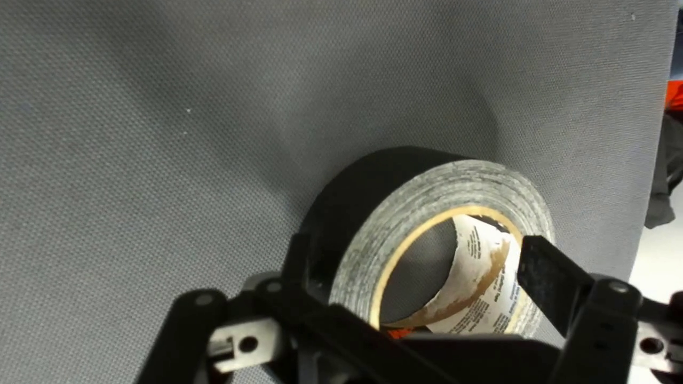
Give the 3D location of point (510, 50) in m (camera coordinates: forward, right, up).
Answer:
(0.207, 0.089, 0.076)

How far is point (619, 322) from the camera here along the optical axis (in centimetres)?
9.3

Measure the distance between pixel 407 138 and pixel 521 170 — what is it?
3.35 inches

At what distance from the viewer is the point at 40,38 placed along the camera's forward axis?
0.131 m

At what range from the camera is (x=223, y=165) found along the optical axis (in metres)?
0.166

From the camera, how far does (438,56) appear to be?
7.54 inches

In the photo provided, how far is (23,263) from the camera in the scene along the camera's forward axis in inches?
5.75

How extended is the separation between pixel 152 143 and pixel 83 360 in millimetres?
97

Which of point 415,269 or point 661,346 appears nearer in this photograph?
point 661,346

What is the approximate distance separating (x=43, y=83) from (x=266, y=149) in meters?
0.081

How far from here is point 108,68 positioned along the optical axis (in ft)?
0.461

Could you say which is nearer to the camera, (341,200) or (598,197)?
(341,200)

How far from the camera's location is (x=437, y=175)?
0.509 feet

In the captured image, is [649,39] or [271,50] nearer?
[271,50]

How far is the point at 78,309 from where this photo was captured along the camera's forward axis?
15.8cm

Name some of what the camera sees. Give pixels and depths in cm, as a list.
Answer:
- black tape [408, 218]: 15.6 cm
- chair [176, 133]: 15.5 cm

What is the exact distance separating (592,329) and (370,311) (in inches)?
3.36

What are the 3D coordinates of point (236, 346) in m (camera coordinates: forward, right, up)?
(0.112, -0.031, -0.044)
